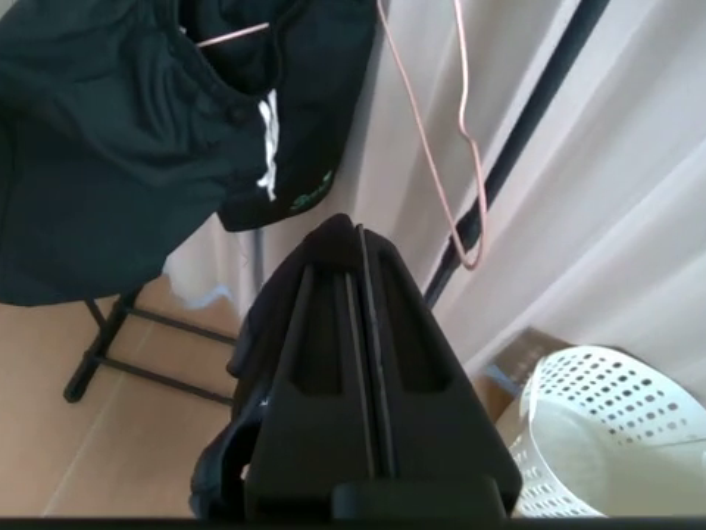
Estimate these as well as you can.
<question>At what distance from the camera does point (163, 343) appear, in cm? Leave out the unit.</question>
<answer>135.1</answer>
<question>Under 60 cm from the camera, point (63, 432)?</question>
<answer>no</answer>
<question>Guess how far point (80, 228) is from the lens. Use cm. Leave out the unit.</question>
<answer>56.5</answer>
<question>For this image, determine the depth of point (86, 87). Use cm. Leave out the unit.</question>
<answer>44.5</answer>
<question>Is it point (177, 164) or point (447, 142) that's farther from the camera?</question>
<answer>point (447, 142)</answer>
